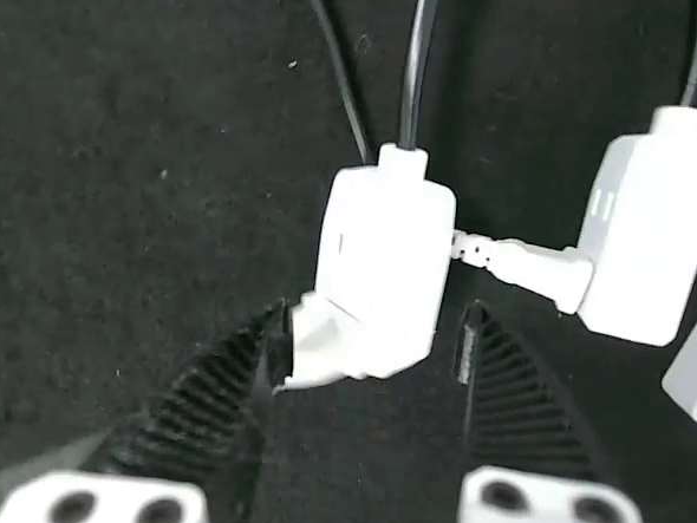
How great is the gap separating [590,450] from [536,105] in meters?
0.093

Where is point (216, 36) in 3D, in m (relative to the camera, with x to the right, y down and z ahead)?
(-0.035, -0.060, 0.142)

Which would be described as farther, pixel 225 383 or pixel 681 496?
pixel 681 496

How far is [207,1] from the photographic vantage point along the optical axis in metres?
0.139

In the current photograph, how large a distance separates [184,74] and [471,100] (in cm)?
7.8

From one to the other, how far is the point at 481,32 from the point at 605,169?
0.048 meters

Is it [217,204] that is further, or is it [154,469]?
[217,204]

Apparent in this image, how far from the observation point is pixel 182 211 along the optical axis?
0.156 m

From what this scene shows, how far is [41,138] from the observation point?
15.2 cm

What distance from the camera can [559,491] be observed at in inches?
3.01

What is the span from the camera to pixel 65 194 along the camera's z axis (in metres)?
0.156

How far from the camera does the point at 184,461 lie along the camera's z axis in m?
0.084

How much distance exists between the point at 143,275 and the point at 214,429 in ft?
0.280

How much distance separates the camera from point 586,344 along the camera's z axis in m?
0.164

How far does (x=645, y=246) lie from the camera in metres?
0.130

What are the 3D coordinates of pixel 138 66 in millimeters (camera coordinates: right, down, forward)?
(-57, -53, 145)

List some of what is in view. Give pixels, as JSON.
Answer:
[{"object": "white socket block", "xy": [382, 256]}]

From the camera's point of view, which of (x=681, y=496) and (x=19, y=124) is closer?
(x=19, y=124)
